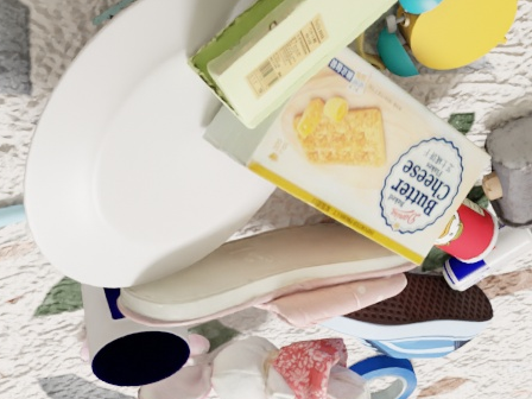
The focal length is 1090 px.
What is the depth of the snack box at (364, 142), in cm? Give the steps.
Edge pixels: (226, 107), (455, 256)
Physical span across the view ≈ 19.6 cm
Span in pixels = sqrt((455 - 226)^2 + (256 - 107)^2) = 273 px
Distance from the camera = focal length * physical span / span in pixels = 1090 * 19.6 / 273 = 78.3 cm
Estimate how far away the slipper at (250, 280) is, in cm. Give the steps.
Edge pixels: (121, 313), (386, 248)
Physical span across the view ≈ 21.8 cm
Span in pixels = sqrt((386 - 121)^2 + (313 - 248)^2) = 273 px
Distance from the camera = focal length * physical span / span in pixels = 1090 * 21.8 / 273 = 87.0 cm
